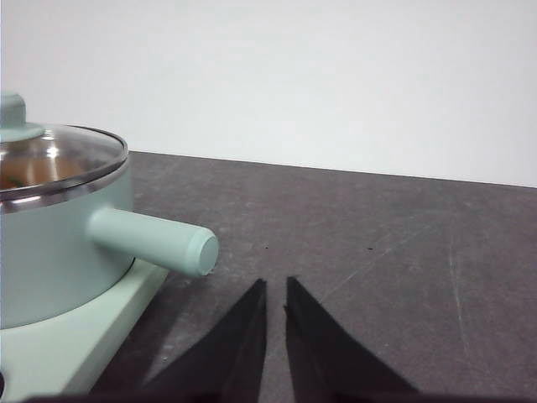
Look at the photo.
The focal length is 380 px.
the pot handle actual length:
0.087 m
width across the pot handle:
0.028 m
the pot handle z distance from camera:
0.225 m
